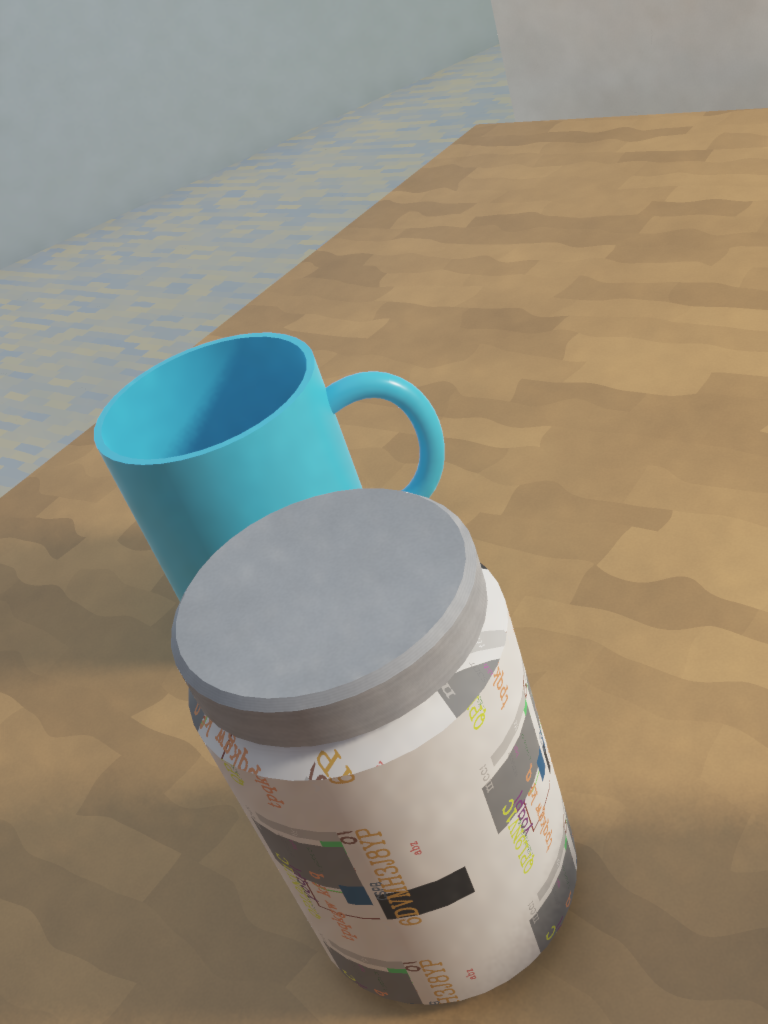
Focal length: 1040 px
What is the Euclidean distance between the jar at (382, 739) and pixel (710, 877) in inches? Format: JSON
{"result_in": 4.9}
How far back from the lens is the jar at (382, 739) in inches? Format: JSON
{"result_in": 8.5}
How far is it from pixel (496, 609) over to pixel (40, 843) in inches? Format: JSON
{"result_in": 8.3}
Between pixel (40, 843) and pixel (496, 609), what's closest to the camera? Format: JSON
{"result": "pixel (496, 609)"}
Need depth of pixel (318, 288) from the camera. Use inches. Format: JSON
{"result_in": 26.4}
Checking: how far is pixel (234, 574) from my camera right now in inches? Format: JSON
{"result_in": 9.7}
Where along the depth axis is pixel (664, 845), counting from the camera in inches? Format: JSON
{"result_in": 11.6}
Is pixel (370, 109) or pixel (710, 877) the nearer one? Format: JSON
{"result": "pixel (710, 877)"}
